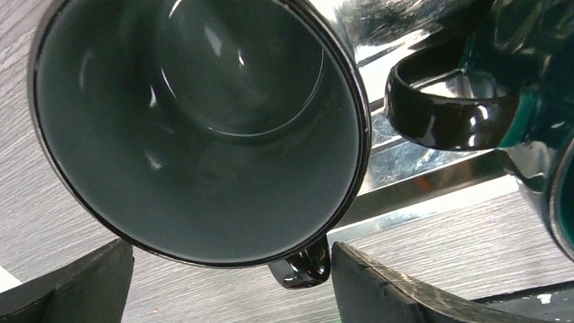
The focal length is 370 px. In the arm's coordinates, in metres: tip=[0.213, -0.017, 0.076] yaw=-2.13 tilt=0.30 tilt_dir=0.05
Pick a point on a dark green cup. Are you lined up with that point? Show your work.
Dark green cup: pixel (511, 73)
Where the gripper would land: (252, 165)
Offset right in the image ≈ 0.084 m
Offset up in the image ≈ 0.070 m
Image right, in the arm's axes = (cos(yaw), sin(yaw)) = (cos(-2.13), sin(-2.13)) = (-0.531, -0.848)
Image up, in the arm's axes = (-sin(yaw), cos(yaw)) = (0.848, -0.531)
Move = offset right × image right + offset up × image up = 0.084 × (-0.531, -0.848) + 0.070 × (0.848, -0.531) = (0.015, -0.108) m
New position = tip + move = (0.213, -0.017) + (0.015, -0.108) = (0.228, -0.125) m
Distance to move = √(0.015² + (-0.108)²) = 0.109 m
Lined up (within 0.02 m)? 0.109 ≥ 0.02, so no
